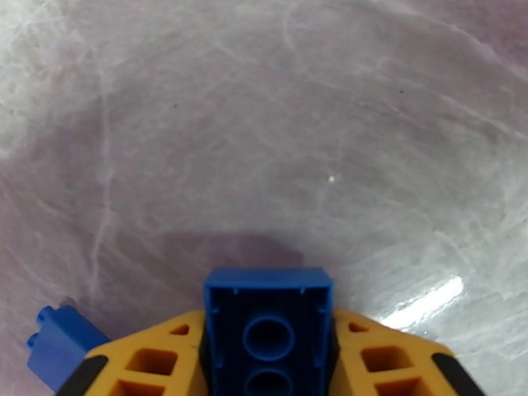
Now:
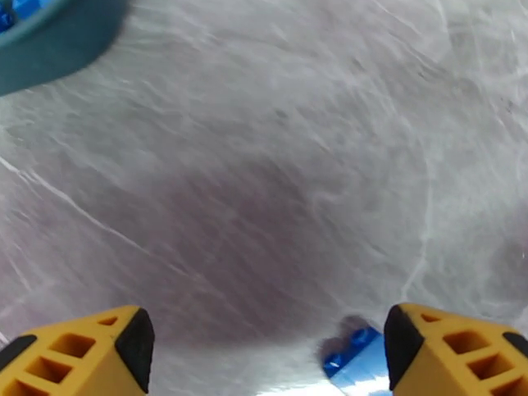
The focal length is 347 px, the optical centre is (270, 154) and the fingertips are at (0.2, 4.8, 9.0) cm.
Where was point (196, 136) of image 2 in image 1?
out of view
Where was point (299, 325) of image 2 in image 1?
[8, 299]
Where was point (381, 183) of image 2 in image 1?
[46, 120]
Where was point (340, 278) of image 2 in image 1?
[26, 245]
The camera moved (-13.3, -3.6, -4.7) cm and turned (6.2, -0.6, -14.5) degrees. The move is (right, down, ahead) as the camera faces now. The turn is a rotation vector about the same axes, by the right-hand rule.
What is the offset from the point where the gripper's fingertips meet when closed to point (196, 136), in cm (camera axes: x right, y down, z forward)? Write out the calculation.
Same point in image 1: out of view, so can't triangulate
Estimated depth ≈ 16.1 cm
Right of the camera = (x − centre x) × depth ÷ focal length = (196 − 270) × 16.1 ÷ 347 = -3.4 cm
Down from the camera = (y − centre y) × depth ÷ focal length = (136 − 154) × 16.1 ÷ 347 = -0.8 cm
From the fingertips = (right, down, depth) − fingertips = (-3.4, -0.8, 16.1) − (0.2, 4.8, 9.0) = (-3.6, -5.6, 7.1) cm
Between the fingers? no
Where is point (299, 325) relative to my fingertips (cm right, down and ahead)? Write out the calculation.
Same point in image 1: (8, 299)
Lens distortion: too large to triangulate
Estimated depth ≈ 14.3 cm
Right of the camera ≈ 1.3 cm
Down from the camera ≈ 7.8 cm
From the fingertips = (right, down, depth) − fingertips = (1.3, 7.8, 14.3) − (0.2, 4.8, 9.0) = (1.1, 3.0, 5.3) cm
Between the fingers? no
